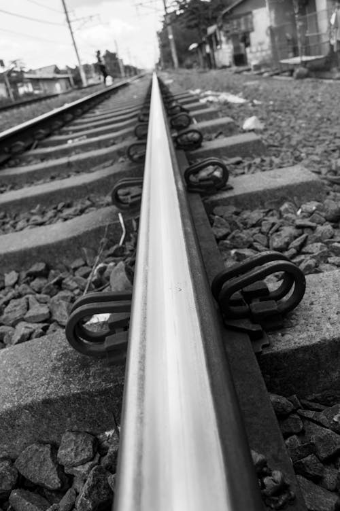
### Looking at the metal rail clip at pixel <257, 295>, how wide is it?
Roughly 10.8cm

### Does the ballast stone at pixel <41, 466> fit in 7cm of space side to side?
Yep

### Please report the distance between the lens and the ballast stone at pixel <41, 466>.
Roughly 83.2cm

